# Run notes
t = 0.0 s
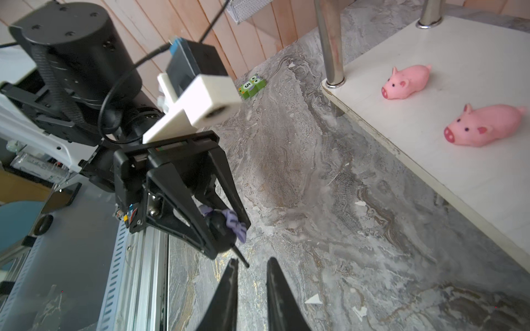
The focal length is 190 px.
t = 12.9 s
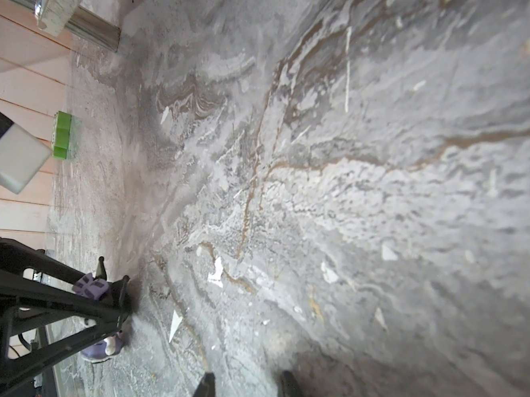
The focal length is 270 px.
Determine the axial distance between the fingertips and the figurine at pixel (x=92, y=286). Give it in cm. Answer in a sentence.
That'd be 8.0 cm.
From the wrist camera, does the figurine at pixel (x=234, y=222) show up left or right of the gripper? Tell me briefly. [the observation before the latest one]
Confirmed: left.
